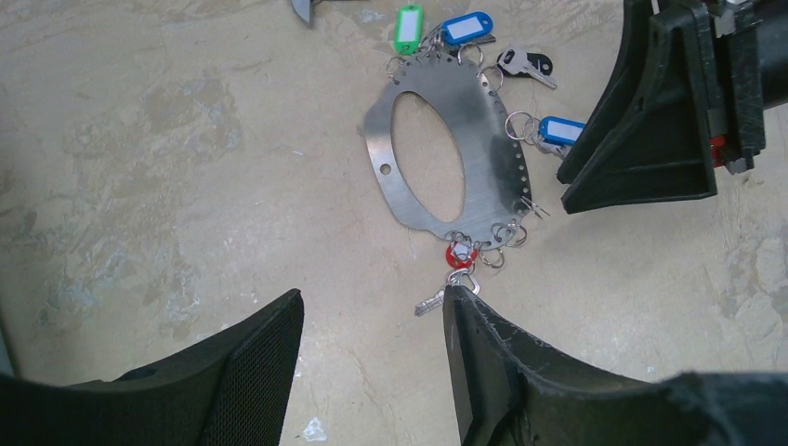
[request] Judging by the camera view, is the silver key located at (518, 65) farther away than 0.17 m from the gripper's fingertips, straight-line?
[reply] Yes
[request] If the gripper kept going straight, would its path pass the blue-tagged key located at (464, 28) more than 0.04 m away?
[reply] Yes
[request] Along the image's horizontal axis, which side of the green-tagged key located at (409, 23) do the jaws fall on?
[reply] Left
